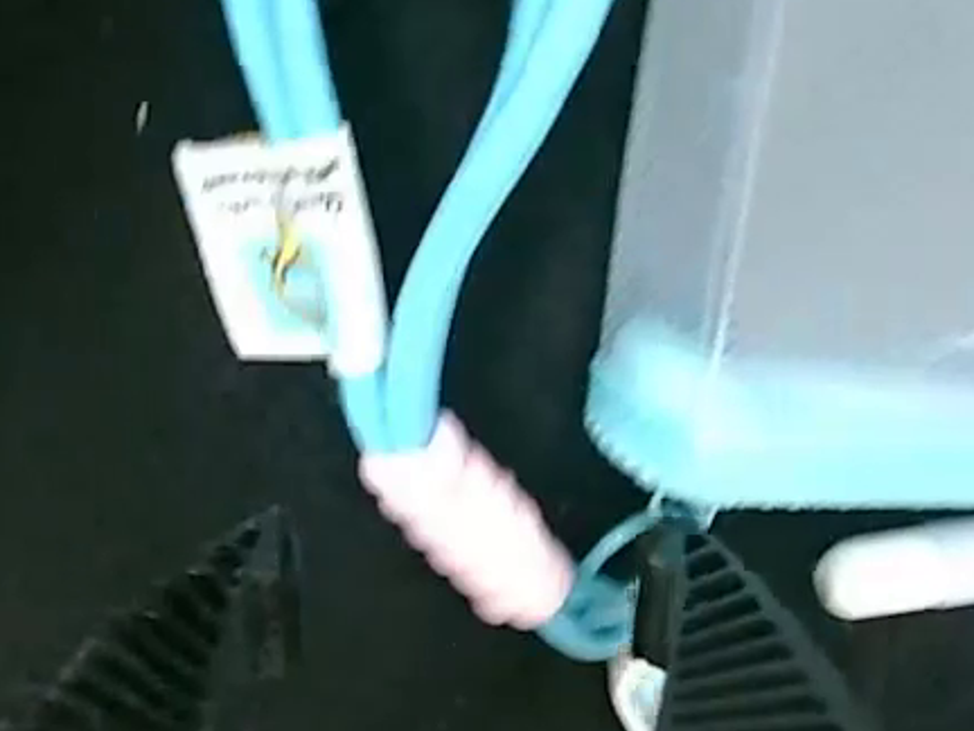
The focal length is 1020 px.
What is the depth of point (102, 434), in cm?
15.7
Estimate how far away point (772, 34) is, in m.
0.13
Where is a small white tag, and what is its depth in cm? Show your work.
Position in the image: (280, 222)
Edge pixels: (259, 138), (310, 358)
Span in pixels = √((310 − 259)² + (358 − 138)²) = 226 px
Real span ≈ 3.2 cm
Depth = focal length × real span ÷ span in pixels = 1020 × 3.2 ÷ 226 = 14.4 cm
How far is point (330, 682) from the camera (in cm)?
17.7
